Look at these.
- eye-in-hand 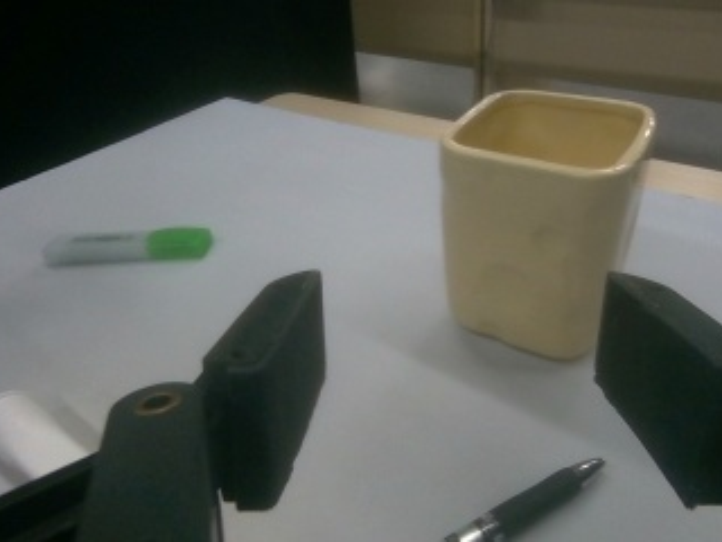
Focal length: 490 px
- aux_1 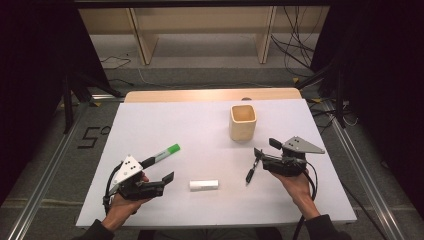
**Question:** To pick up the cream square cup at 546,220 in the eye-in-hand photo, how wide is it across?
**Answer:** Something like 8.4 centimeters.

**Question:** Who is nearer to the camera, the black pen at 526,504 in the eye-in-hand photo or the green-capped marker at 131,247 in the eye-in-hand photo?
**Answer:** The black pen is nearer.

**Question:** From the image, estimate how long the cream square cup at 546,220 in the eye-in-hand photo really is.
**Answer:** My estimate is 13.2 centimeters.

